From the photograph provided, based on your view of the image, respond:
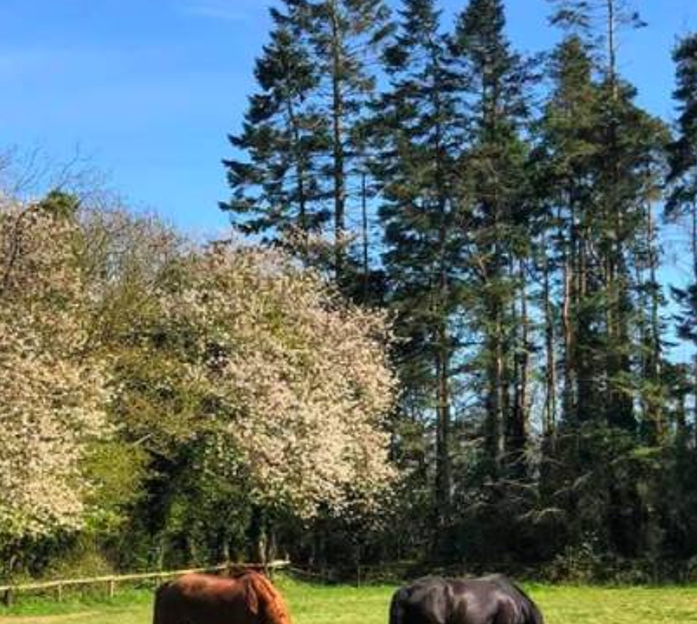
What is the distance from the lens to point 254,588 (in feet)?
41.3

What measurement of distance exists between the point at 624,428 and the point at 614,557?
520 cm

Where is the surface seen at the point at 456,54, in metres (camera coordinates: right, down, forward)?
(4.81, -11.44, 48.14)

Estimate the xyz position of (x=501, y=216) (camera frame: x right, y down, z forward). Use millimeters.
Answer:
(6720, -4197, 47180)

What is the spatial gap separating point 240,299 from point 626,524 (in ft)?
57.3

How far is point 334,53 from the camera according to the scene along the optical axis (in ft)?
164

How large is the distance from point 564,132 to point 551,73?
4.25m

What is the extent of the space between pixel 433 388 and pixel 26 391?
2193cm

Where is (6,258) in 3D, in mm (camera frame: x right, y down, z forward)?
(-9366, -1466, 30126)

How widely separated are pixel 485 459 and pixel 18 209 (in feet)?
73.6

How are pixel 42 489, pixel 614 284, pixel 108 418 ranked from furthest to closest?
pixel 614 284 > pixel 108 418 > pixel 42 489

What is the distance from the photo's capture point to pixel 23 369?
2837 cm

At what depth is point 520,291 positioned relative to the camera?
4744 cm

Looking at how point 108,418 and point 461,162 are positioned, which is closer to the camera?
point 108,418

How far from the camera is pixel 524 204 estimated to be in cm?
4680

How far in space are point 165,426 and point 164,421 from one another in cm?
23

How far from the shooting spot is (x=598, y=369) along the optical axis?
147ft

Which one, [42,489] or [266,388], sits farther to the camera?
[266,388]

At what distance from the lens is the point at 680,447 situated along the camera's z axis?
40833 millimetres

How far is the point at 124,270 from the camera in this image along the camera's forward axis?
38.8m

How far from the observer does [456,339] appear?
45.7m

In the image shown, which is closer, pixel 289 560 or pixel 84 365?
pixel 84 365

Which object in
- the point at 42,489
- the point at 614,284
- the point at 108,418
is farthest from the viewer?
the point at 614,284
